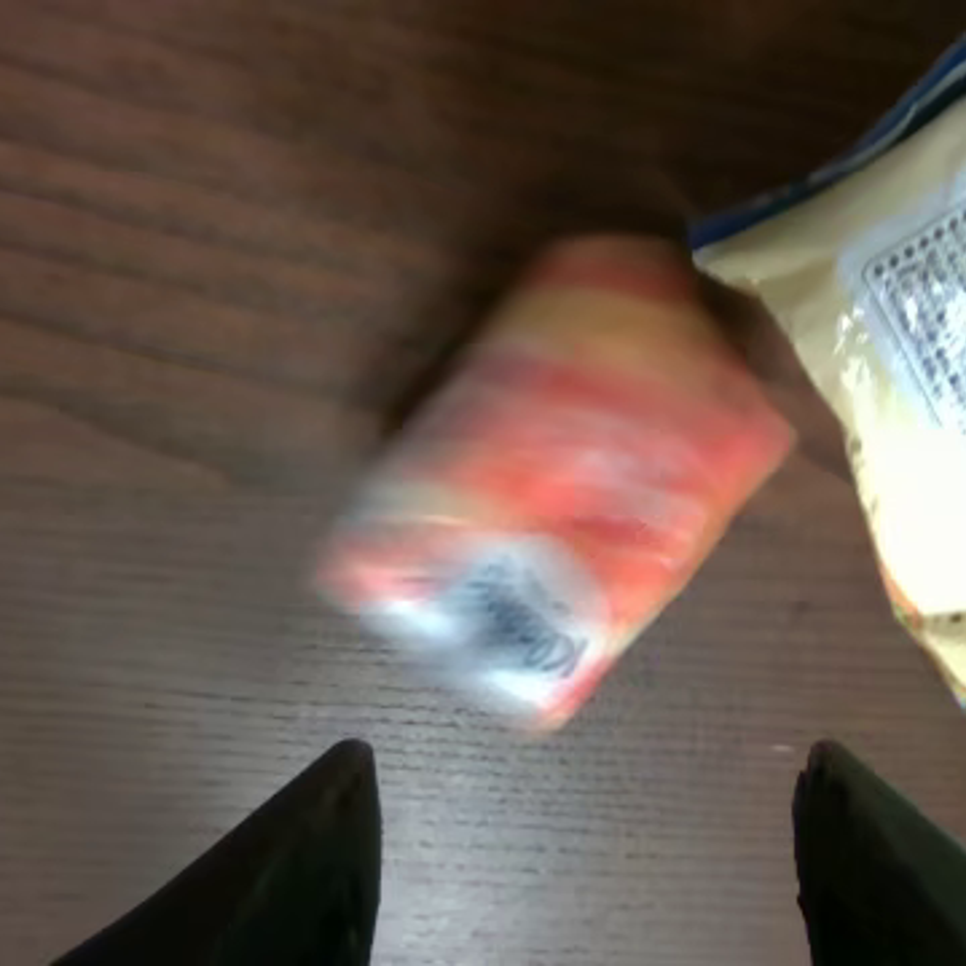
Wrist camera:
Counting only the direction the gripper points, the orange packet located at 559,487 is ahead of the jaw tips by 6 cm.
